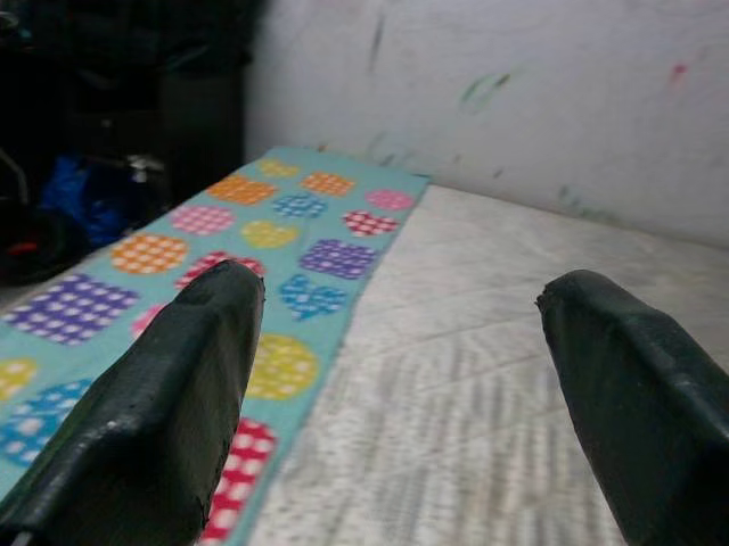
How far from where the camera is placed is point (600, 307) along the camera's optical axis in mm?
80

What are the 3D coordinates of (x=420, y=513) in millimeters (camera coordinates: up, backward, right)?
(-264, -504, 62)

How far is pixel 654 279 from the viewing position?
102.2 centimetres

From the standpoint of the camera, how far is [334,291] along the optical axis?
835 mm

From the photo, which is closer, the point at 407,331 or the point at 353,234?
the point at 407,331

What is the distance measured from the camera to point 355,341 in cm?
73.3

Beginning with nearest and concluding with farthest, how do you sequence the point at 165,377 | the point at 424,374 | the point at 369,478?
1. the point at 165,377
2. the point at 369,478
3. the point at 424,374

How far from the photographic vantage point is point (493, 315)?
2.735ft

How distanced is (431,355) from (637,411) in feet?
2.196

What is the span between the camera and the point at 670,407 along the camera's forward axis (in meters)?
0.062

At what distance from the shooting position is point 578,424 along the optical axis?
0.090m

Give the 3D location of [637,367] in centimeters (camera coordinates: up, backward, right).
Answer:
(-1.4, -6.8, 4.0)

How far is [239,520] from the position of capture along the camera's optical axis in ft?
1.556

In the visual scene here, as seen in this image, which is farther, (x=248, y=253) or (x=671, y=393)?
(x=248, y=253)

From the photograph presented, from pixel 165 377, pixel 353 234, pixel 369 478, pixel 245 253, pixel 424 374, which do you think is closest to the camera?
pixel 165 377

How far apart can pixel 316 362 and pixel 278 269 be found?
0.833ft

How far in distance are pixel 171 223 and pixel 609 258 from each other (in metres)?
0.990

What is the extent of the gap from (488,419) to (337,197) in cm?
71.1

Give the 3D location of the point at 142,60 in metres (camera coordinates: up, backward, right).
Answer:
(0.474, -1.042, -0.498)

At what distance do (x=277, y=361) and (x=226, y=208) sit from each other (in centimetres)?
50.0

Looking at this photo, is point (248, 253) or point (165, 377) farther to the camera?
point (248, 253)

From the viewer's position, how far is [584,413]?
3.41 inches

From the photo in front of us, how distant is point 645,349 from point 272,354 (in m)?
0.649
